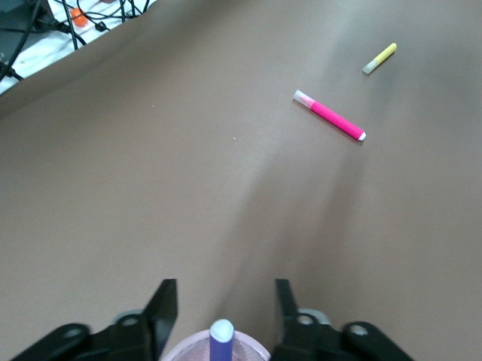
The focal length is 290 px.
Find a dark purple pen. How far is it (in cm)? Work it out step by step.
Pixel: (221, 340)
Endpoints: (209, 339), (233, 339)
Span in pixels = 233 − 209 = 24 px
Real span ≈ 1.4 cm
Depth = focal length × real span ÷ span in pixels = 290 × 1.4 ÷ 24 = 16.9 cm
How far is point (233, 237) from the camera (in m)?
0.34
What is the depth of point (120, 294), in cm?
28.8
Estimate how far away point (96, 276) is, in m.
0.29
